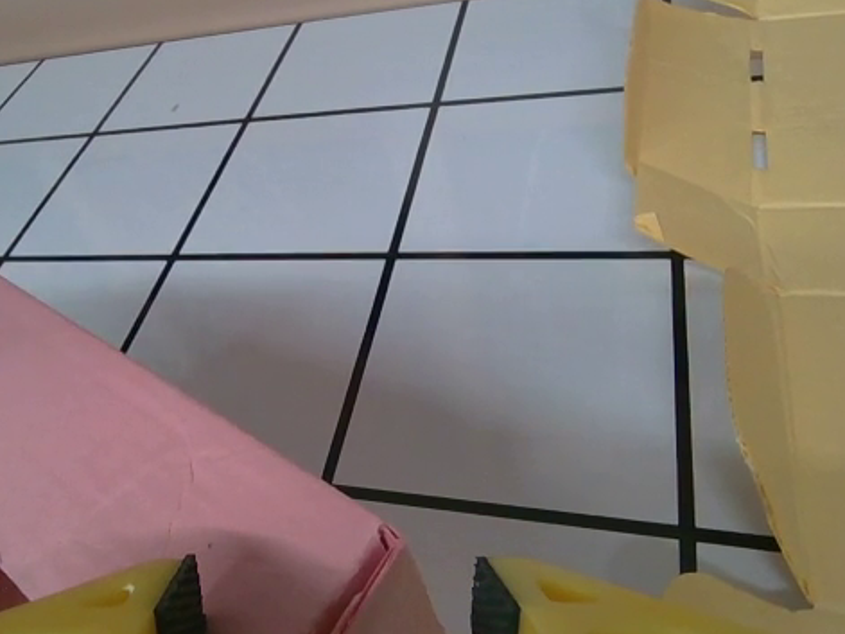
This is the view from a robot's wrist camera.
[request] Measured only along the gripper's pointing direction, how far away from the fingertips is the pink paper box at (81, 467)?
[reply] 2.7 cm
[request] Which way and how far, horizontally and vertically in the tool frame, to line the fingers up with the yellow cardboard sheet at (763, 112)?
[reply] right by 16.1 cm, up by 3.0 cm
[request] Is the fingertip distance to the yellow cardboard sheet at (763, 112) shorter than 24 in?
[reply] yes
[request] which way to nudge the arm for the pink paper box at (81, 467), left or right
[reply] left
